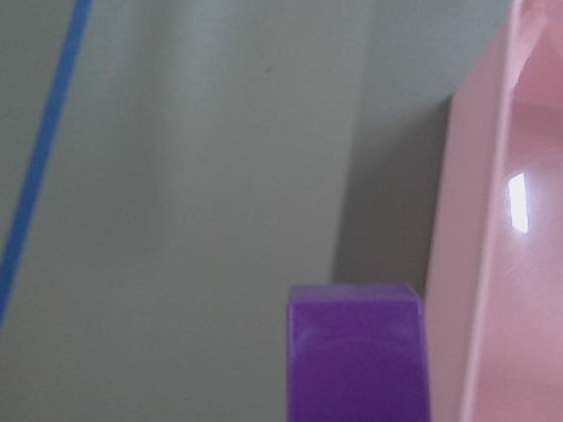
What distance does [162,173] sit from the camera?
0.375 meters

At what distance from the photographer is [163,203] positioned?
0.371 meters

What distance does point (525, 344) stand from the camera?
36.8 cm

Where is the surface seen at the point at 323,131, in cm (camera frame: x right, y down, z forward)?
(2.7, -5.1, 38.9)

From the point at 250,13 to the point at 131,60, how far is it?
0.082 metres

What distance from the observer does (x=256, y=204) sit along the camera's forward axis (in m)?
0.375

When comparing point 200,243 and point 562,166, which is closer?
point 200,243

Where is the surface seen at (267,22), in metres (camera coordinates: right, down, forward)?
(-0.009, -0.122, 0.401)

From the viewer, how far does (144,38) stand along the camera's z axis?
1.284 ft

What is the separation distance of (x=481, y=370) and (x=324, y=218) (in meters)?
0.134

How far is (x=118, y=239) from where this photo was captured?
1.195 feet

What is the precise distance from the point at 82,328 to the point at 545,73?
0.317 meters

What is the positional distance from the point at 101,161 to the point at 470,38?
0.254 metres

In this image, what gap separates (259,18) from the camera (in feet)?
1.315

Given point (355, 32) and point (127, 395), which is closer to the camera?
point (127, 395)

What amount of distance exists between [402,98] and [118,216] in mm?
194

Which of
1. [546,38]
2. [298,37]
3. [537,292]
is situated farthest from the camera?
[298,37]

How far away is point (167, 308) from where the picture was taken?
358 millimetres

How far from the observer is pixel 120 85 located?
384 millimetres

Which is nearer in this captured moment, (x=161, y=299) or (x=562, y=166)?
(x=161, y=299)

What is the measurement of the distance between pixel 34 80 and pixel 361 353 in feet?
1.069

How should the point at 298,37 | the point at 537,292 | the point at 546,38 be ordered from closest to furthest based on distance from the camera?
the point at 546,38
the point at 537,292
the point at 298,37

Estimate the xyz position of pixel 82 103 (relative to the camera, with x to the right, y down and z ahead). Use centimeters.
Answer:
(-12.0, -6.5, 37.9)
